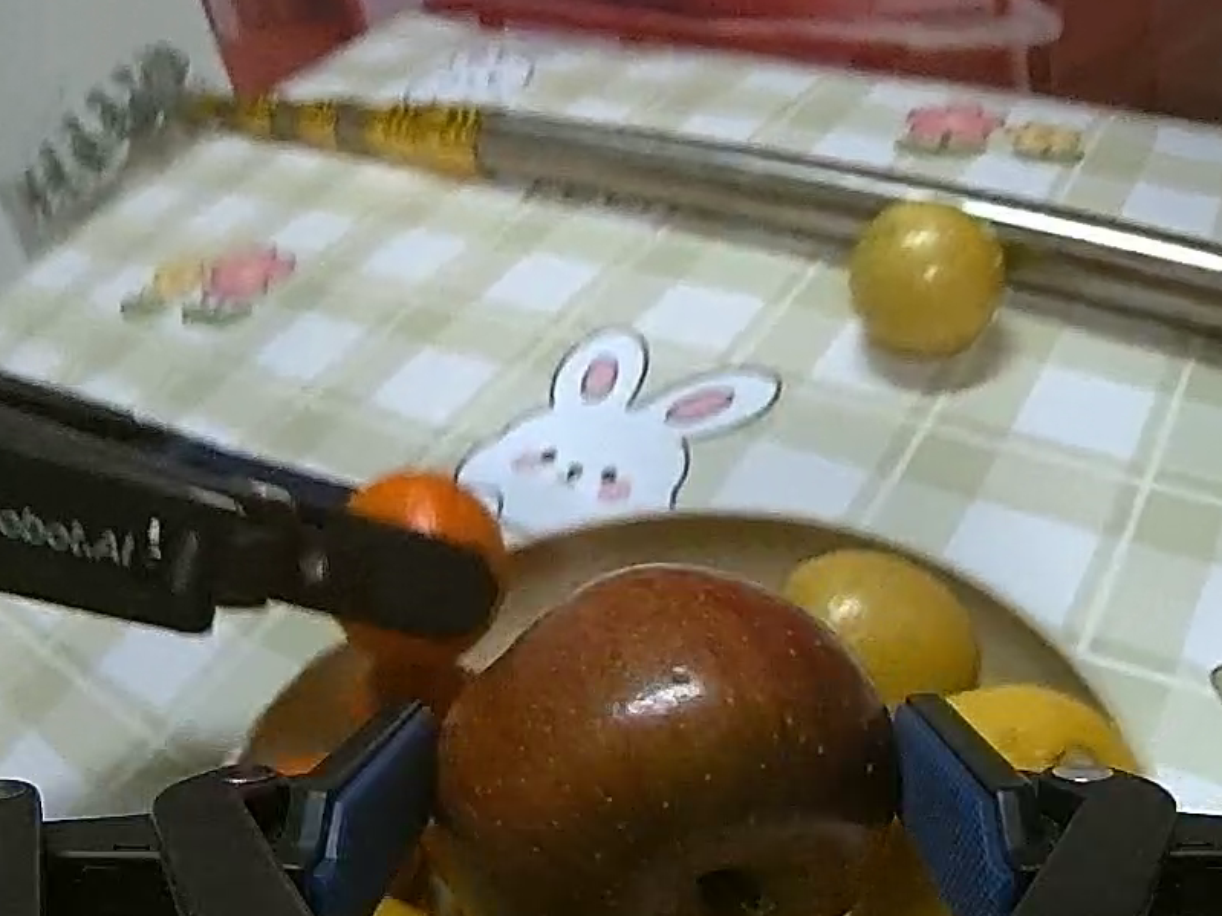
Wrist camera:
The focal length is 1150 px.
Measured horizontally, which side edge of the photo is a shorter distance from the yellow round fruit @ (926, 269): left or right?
right

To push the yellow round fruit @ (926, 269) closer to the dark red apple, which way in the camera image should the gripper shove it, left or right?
left

